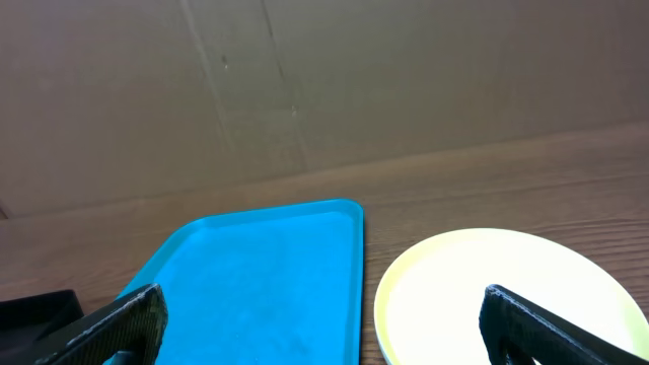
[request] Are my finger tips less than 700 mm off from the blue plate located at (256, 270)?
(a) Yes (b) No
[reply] (a)
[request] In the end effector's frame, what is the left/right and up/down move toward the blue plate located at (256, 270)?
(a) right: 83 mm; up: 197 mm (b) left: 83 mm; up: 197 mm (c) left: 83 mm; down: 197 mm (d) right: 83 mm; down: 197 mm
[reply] (c)
